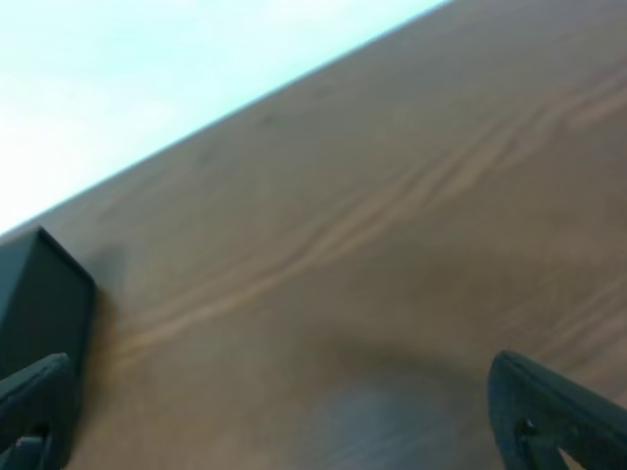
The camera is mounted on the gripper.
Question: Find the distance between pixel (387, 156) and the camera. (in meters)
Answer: 0.400 meters

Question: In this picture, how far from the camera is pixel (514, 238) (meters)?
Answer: 0.290 meters

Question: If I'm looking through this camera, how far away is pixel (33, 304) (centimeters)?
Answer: 30.1 centimeters

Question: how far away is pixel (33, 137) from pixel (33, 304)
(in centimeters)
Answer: 33.2 centimeters

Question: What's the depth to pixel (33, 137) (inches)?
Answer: 20.8 inches

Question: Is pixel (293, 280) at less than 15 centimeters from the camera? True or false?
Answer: false

